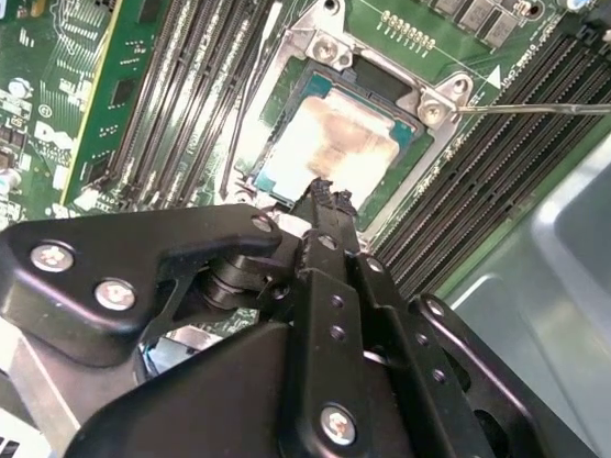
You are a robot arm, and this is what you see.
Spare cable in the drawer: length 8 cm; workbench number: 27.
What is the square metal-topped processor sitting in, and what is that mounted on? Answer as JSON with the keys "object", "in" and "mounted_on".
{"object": "processor", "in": "socket", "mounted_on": "green circuit board"}
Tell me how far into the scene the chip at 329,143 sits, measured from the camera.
17.0 cm
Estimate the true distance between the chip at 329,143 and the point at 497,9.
7.2 cm
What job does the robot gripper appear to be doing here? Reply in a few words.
Working on a computer motherboard
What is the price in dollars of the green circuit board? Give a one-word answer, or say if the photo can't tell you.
Unknown
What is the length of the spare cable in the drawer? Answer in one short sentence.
The spare cable is 8 cm long.
